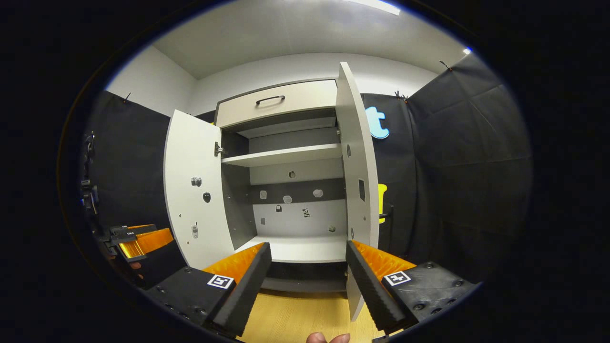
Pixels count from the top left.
How far off is pixel (284, 249) from whoever took this picture?
1) 1108 mm 2) 336 mm 3) 611 mm 4) 2011 mm

3)

Camera-to-pixel (200, 253) range?
1) 352 mm 2) 186 mm

1)

Out of pixel (250, 85) and pixel (382, 174), which one is the farther away?
1) pixel (250, 85) 2) pixel (382, 174)

1)

